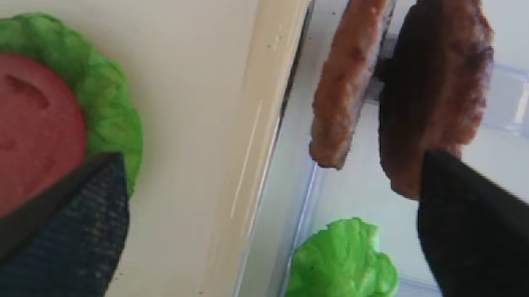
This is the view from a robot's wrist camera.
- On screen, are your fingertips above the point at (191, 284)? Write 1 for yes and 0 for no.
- 1
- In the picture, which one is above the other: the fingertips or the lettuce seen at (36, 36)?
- the lettuce seen at (36, 36)
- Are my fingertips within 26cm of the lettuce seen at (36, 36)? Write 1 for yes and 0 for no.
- 1
